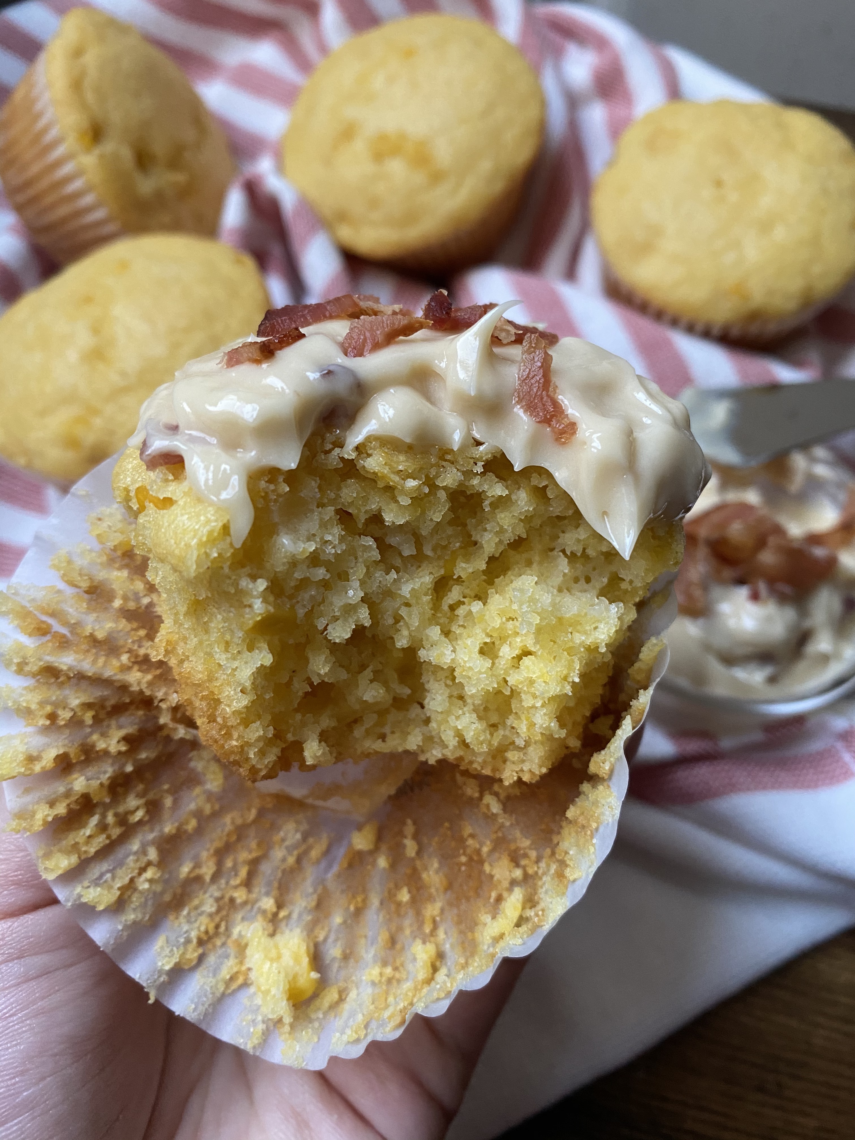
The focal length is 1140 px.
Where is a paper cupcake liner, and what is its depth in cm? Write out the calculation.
Pixel: (713, 328)
Opposite edges: (606, 290), (811, 319)
Apparent size = √((811 - 606)² + (319 - 290)²) = 207 px
Real size ≈ 5.6 cm
Distance from the camera = focal length × real size / apparent size = 1140 × 5.6 / 207 = 30.8 cm
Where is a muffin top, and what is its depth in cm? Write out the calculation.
Pixel: (414, 133)
Opposite edges: (309, 200), (526, 60)
Apparent size = √((526 - 309)² + (200 - 60)²) = 258 px
Real size ≈ 6.8 cm
Distance from the camera = focal length × real size / apparent size = 1140 × 6.8 / 258 = 30.0 cm
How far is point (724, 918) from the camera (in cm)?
25.8
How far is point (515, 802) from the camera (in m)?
0.20
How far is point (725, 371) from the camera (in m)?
0.29
